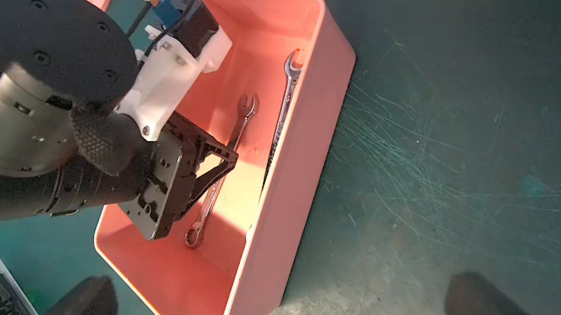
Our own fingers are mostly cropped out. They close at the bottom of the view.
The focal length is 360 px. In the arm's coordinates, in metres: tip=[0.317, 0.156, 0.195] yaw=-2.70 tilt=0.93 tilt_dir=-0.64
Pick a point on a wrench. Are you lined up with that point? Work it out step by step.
Wrench: pixel (249, 101)
Where the gripper would land if it went straight down: (418, 265)
Error right in the image ≈ -0.142 m
Error up in the image ≈ 0.136 m
Image right, in the arm's axes = (cos(yaw), sin(yaw)) = (cos(-2.70), sin(-2.70)) = (-0.904, -0.427)
Image up, in the arm's axes = (-sin(yaw), cos(yaw)) = (0.427, -0.904)
Move = error right × image right + error up × image up = -0.142 × (-0.904, -0.427) + 0.136 × (0.427, -0.904) = (0.186, -0.062) m
Goal = tip + move = (0.317, 0.156) + (0.186, -0.062) = (0.503, 0.094) m
Length of the move = √(0.186² + (-0.062)²) = 0.196 m
Lined up (within 0.02 m)? 0.196 ≥ 0.02, so no
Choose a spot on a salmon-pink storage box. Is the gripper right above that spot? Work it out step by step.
Salmon-pink storage box: pixel (210, 289)
Where the gripper would land if it went straight down: (418, 265)
Error right in the image ≈ -0.161 m
Error up in the image ≈ -0.022 m
Image right, in the arm's axes = (cos(yaw), sin(yaw)) = (cos(-2.70), sin(-2.70)) = (-0.904, -0.427)
Image up, in the arm's axes = (-sin(yaw), cos(yaw)) = (0.427, -0.904)
Move = error right × image right + error up × image up = -0.161 × (-0.904, -0.427) + (-0.022) × (0.427, -0.904) = (0.136, 0.089) m
Goal = tip + move = (0.317, 0.156) + (0.136, 0.089) = (0.453, 0.245) m
Length of the move = √(0.136² + 0.089²) = 0.163 m
Lined up (within 0.02 m)? 0.163 ≥ 0.02, so no
